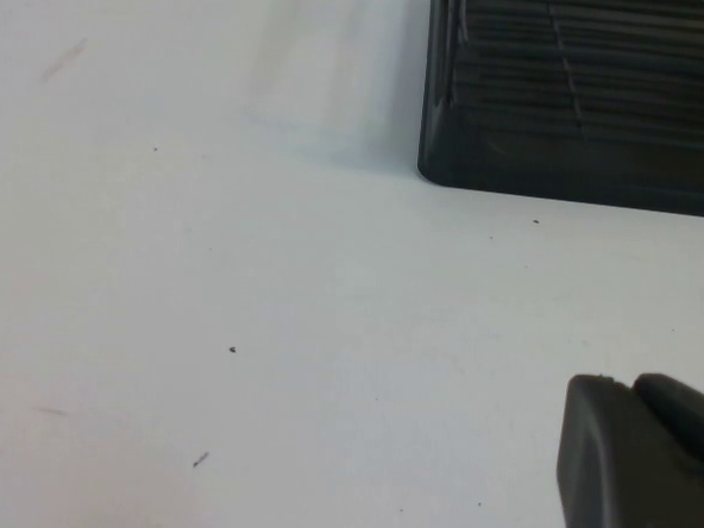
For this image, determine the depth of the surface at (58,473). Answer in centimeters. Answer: Its depth is about 27.5 cm.
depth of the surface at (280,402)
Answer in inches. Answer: About 11.6 in.
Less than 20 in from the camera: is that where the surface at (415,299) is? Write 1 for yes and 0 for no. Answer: 1
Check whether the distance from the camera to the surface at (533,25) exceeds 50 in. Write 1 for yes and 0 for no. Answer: 0
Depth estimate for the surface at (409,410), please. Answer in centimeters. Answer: I'd say 29.2 cm.
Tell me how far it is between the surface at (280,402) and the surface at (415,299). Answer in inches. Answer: My estimate is 3.2 in.
